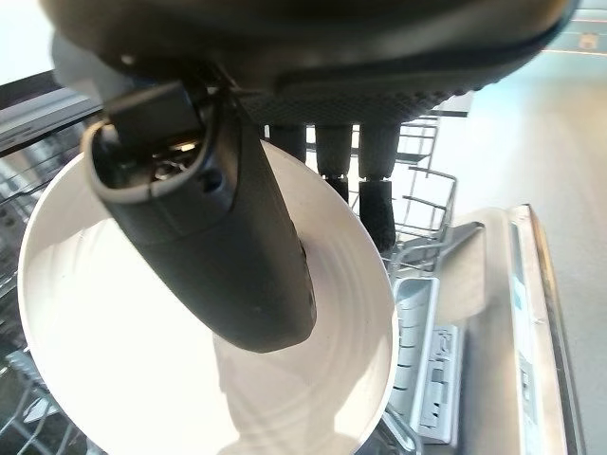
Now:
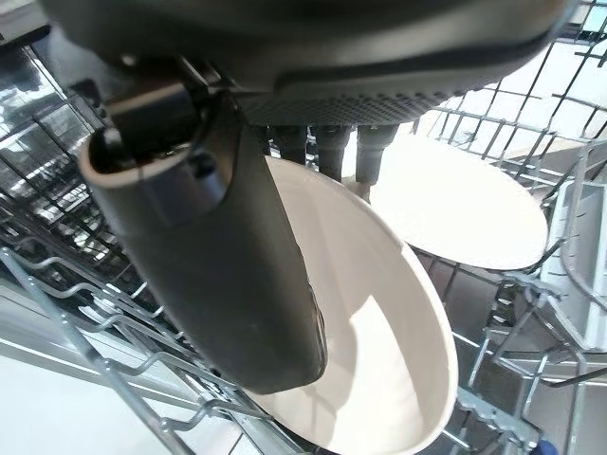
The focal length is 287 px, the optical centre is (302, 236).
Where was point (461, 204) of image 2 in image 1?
hidden
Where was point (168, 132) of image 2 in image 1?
on the gripper
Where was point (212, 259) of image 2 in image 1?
on the gripper
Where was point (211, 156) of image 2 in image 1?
on the gripper
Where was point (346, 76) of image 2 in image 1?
on the gripper
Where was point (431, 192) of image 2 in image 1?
hidden
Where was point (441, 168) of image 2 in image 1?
hidden
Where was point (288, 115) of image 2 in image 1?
on the gripper
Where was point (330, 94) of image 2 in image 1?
on the gripper
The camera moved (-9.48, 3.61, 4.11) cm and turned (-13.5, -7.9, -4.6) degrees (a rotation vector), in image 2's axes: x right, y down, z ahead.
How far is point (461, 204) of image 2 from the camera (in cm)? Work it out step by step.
Same point in image 1: hidden, so can't triangulate
Depth: about 24.8 cm
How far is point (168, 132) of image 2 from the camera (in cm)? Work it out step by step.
Same point in image 1: it moves with the camera, so can't triangulate
Depth: about 5.1 cm
